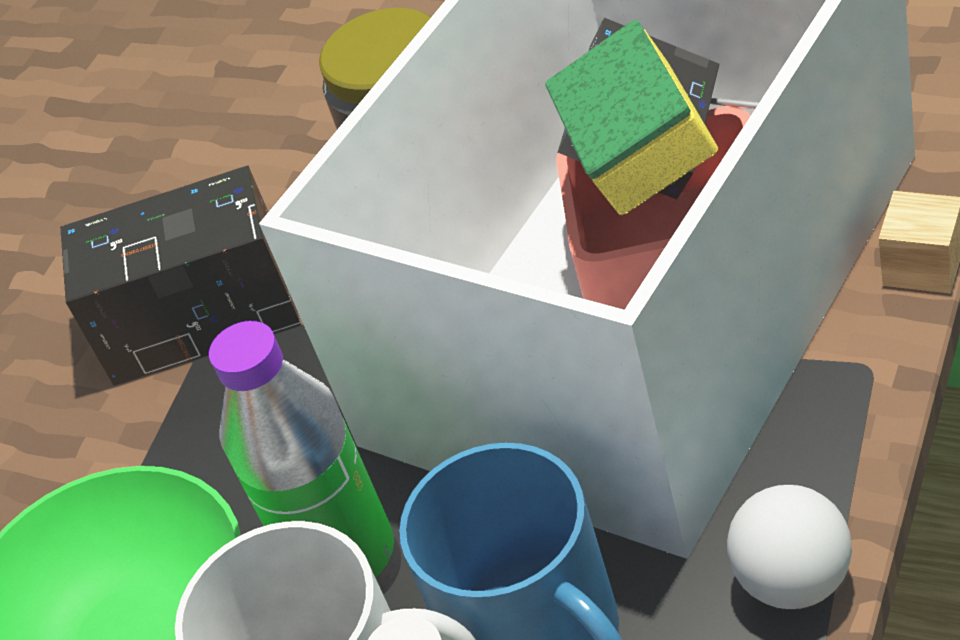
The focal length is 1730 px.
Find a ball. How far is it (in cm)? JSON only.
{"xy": [789, 546], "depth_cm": 77.1}
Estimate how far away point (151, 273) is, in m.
0.96
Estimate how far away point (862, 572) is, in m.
0.81
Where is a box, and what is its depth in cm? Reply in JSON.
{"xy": [173, 274], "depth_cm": 96.5}
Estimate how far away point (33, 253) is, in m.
1.11
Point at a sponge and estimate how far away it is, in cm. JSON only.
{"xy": [629, 118], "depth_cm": 83.5}
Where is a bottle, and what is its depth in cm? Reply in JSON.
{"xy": [296, 447], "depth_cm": 77.9}
